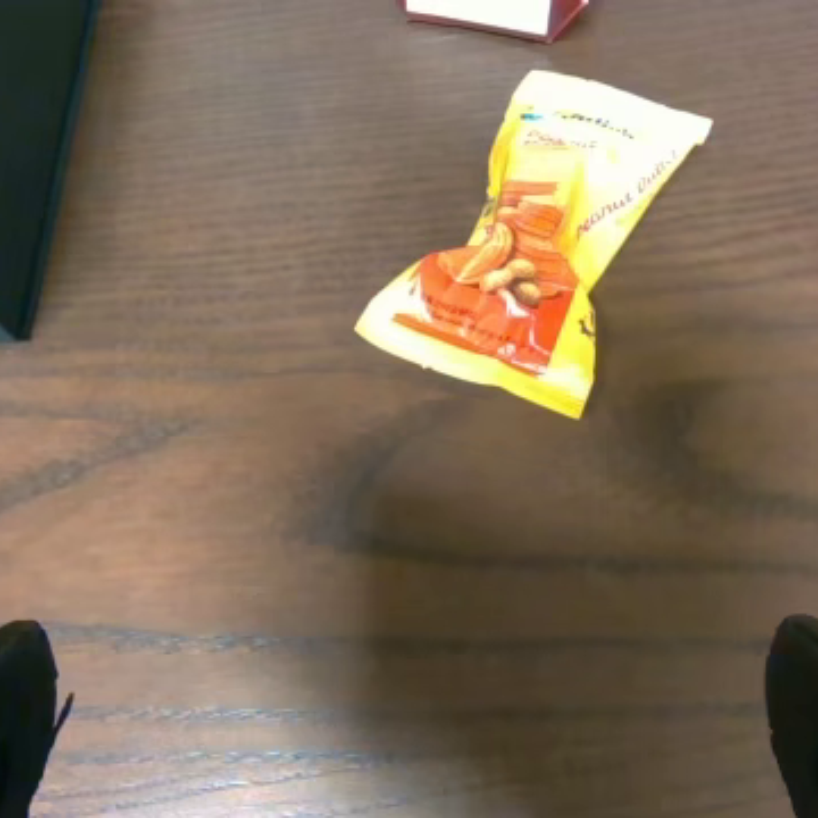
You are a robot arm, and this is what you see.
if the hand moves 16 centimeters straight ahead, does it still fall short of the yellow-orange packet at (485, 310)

No

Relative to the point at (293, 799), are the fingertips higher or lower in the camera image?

Higher

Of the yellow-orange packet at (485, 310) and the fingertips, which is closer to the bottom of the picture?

The fingertips

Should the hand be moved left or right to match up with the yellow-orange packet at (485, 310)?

Right

